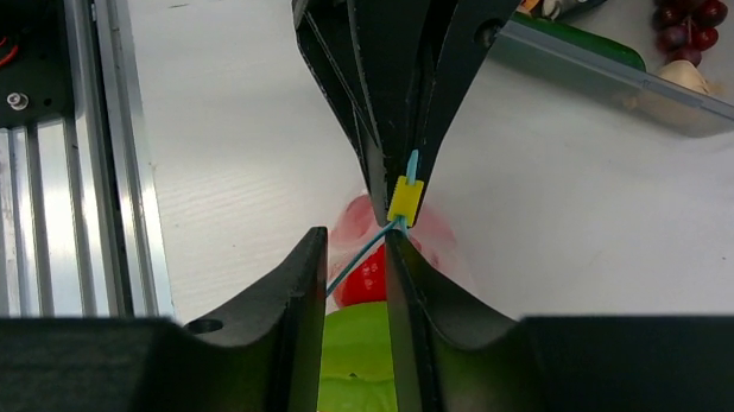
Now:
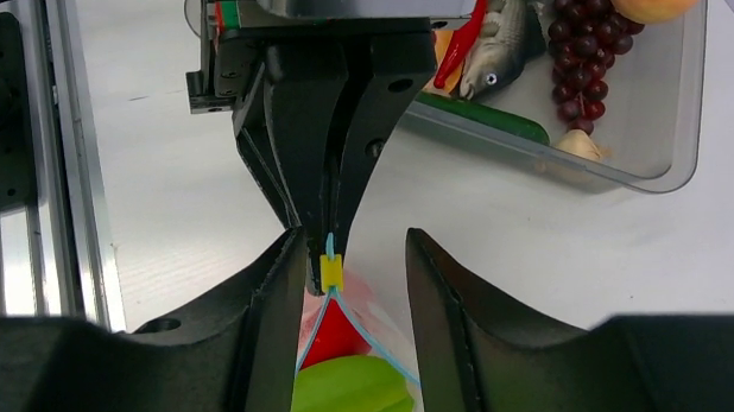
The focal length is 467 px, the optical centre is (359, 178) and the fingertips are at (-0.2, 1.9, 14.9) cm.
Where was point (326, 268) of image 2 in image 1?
[401, 193]
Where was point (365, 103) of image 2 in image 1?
out of view
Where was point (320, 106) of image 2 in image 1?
out of view
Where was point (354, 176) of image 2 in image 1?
[455, 74]
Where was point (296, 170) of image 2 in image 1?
[380, 59]
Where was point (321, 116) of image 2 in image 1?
out of view
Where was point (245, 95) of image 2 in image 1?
out of view
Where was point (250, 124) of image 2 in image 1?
[316, 4]
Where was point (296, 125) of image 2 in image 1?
out of view
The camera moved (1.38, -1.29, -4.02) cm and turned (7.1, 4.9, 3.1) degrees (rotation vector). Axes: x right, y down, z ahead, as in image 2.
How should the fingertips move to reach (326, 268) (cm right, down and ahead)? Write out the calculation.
Match in image 1: (401, 193)
Lens distortion: small
Without the rotation = (401, 193) rotated by (-7.1, -4.9, -3.1) degrees = (363, 250)
Shift in x = 363 − 326 = 37 px
Pixels from centre = 363 − 359 = 4 px
Depth = (focal length × move right − pixels from centre × move ahead) / shift = (467 × 1.38 − 4 × (-4.02)) / 37 = (644.46 − (-16.08)) / 37 = 660.54 / 37 = 17.9 cm
Right of the camera = (x − centre x) × depth / focal length = (326 − 359) × 17.9 / 467 = -1.3 cm
Down from the camera = (y − centre y) × depth / focal length = (268 − 178) × 17.9 / 467 = 3.4 cm
Offset = (right, down, depth) − fingertips = (-1.3, 3.4, 17.9) − (-0.2, 1.9, 14.9) = (-1.1, 1.5, 3.0) cm
If I closed now, would that point be between the fingertips? no
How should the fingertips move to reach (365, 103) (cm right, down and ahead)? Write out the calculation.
Match in image 1: out of view, so can't triangulate
Depth by eye ≈ 14.3 cm
Right of the camera = (x − centre x) × depth / focal length = (365 − 359) × 14.3 / 467 = 0.2 cm
Down from the camera = (y − centre y) × depth / focal length = (103 − 178) × 14.3 / 467 = -2.3 cm
Offset = (right, down, depth) − fingertips = (0.2, -2.3, 14.3) − (-0.2, 1.9, 14.9) = (0.4, -4.2, -0.6) cm
If I closed now, would that point be between the fingertips? no
